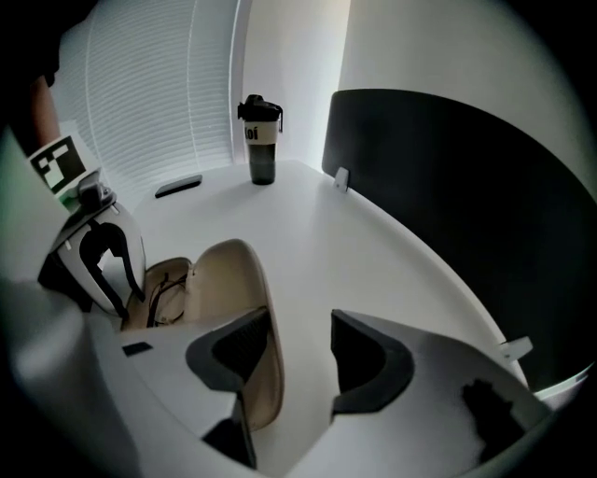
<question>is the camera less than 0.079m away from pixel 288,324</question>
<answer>no</answer>
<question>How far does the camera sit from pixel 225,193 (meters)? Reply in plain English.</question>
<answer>The camera is 0.320m from pixel 225,193.</answer>
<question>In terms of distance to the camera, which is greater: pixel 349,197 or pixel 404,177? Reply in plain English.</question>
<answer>I'd go with pixel 349,197.</answer>
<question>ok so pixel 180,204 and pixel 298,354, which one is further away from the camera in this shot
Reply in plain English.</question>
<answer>Pixel 180,204 is deeper.</answer>
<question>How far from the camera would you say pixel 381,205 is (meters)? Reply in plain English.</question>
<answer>Roughly 0.289m from the viewpoint.</answer>
